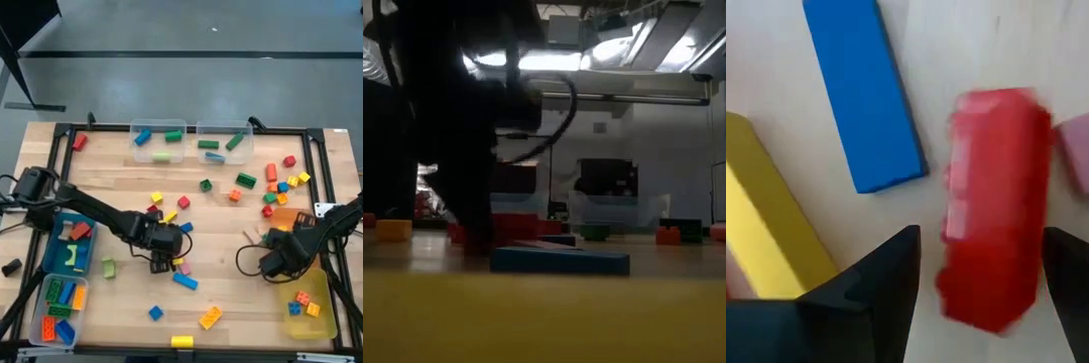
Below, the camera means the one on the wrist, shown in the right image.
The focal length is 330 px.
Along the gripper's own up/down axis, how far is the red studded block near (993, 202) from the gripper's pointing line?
0.8 inches up relative to the gripper axis.
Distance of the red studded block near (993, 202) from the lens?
Approximately 3.6 inches.
